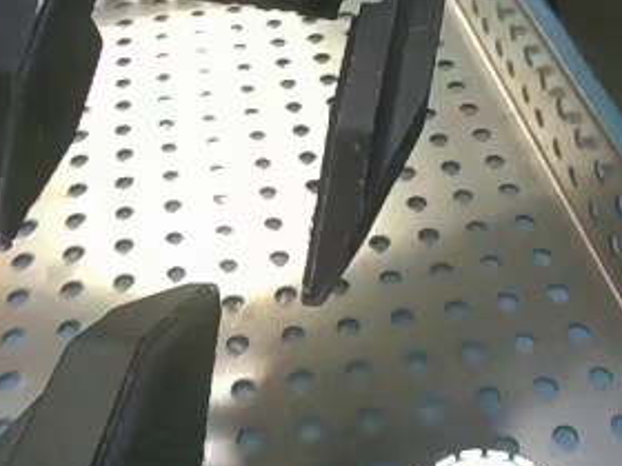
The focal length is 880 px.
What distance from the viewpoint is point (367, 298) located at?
0.792 feet

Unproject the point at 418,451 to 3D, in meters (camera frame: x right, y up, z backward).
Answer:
(0.026, -0.052, -0.205)

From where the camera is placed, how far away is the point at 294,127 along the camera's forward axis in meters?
0.301

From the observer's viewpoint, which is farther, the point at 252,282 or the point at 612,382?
the point at 252,282

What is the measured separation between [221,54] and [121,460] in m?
0.281

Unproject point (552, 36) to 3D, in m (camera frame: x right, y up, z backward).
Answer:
(0.078, 0.063, -0.279)

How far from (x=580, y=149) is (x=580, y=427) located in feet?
0.288

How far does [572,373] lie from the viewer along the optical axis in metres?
0.217

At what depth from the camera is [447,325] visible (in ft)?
0.764

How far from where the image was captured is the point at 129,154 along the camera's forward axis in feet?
0.978

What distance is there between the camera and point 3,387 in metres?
0.229

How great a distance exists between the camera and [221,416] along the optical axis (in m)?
0.216

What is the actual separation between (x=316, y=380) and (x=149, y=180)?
0.099 meters

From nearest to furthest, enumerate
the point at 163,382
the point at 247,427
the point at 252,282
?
the point at 163,382 < the point at 247,427 < the point at 252,282

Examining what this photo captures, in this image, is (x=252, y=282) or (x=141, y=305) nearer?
(x=141, y=305)

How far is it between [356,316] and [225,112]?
0.349 feet

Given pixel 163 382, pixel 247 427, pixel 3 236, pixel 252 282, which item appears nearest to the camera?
pixel 163 382

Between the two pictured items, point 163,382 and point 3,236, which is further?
point 3,236

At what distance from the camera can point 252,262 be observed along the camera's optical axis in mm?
255

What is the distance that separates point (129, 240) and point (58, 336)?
0.039m

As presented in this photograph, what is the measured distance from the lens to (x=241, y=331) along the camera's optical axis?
9.29 inches

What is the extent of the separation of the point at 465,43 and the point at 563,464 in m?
0.182

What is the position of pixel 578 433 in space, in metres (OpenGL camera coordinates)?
(0.064, -0.048, -0.205)
